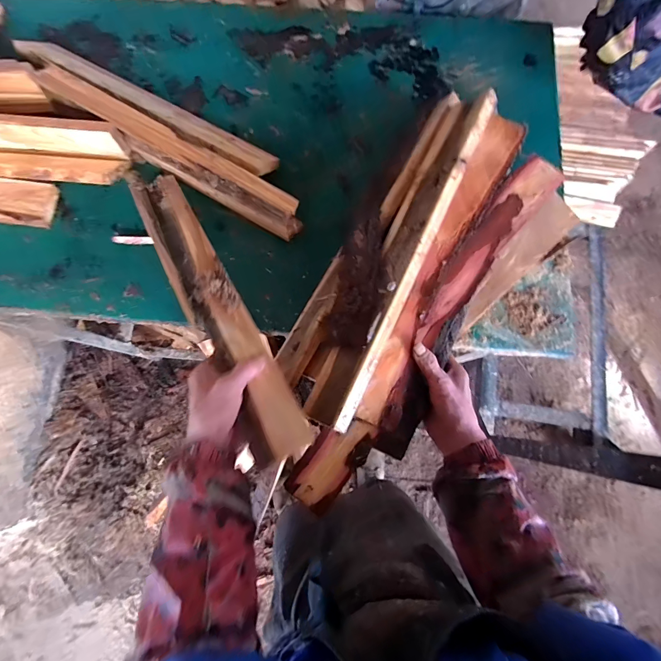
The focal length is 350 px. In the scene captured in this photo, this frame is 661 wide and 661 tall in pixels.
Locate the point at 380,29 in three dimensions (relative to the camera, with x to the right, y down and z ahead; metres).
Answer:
(0.101, -0.605, 0.698)

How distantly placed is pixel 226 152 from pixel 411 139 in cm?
29.9

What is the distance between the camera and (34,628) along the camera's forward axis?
1.22 meters

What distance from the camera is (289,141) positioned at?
0.62m

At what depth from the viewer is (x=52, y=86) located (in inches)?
22.30

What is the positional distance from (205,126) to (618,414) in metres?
1.71

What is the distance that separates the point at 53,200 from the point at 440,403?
70.8 cm

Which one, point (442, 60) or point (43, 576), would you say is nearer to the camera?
point (442, 60)

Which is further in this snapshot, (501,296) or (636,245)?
(636,245)

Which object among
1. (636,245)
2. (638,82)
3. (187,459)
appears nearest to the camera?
(187,459)

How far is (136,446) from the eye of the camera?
51.80 inches

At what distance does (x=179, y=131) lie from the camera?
0.56 m

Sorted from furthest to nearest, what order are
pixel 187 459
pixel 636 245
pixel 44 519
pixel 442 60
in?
pixel 636 245 > pixel 44 519 > pixel 442 60 > pixel 187 459

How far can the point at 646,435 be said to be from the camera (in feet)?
4.45

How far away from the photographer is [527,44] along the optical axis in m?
0.69

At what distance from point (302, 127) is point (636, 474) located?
0.77 m

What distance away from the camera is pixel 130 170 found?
60.3cm

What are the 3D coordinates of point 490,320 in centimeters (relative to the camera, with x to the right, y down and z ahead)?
(25.5, -1.6, 55.5)

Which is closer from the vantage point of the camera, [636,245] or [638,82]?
[638,82]

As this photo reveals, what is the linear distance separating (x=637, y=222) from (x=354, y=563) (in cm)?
191.7

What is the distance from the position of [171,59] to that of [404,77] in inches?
17.78

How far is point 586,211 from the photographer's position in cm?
128.7

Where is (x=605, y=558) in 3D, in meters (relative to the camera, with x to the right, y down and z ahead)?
(1.026, 0.851, 1.296)
